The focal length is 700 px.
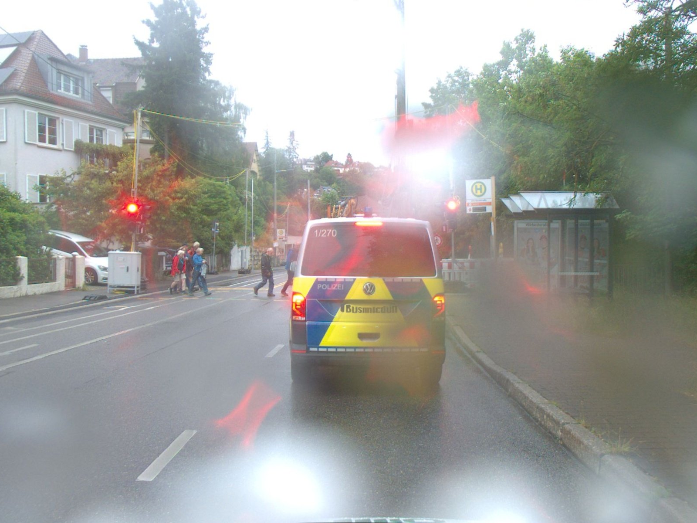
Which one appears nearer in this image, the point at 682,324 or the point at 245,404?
the point at 245,404

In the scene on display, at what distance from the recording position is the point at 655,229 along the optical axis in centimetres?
1911

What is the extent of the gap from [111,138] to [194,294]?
21.2 meters

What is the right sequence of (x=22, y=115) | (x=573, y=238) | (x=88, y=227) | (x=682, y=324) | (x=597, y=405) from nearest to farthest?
1. (x=597, y=405)
2. (x=682, y=324)
3. (x=573, y=238)
4. (x=88, y=227)
5. (x=22, y=115)

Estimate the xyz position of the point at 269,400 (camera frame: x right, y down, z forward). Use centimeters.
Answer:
(-86, 145, 774)

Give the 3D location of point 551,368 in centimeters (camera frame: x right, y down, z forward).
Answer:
(254, 128, 880)

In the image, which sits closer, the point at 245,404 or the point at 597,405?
the point at 597,405

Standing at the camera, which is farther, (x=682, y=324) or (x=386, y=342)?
(x=682, y=324)

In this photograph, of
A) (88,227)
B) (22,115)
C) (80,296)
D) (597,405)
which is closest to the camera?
(597,405)

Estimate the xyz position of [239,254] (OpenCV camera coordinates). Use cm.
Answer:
(-767, -46, 4951)

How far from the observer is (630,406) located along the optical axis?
650 centimetres

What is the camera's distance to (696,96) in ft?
41.8

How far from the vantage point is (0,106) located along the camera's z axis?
3463 centimetres

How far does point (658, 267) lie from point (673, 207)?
360cm

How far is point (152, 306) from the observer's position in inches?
755

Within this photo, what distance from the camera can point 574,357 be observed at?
999 centimetres

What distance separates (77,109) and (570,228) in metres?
28.7

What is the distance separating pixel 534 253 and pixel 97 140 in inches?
1151

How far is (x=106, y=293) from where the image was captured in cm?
2360

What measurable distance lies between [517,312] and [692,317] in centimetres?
459

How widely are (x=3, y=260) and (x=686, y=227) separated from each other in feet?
61.9

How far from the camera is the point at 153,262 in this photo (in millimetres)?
31334

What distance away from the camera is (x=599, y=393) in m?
7.17
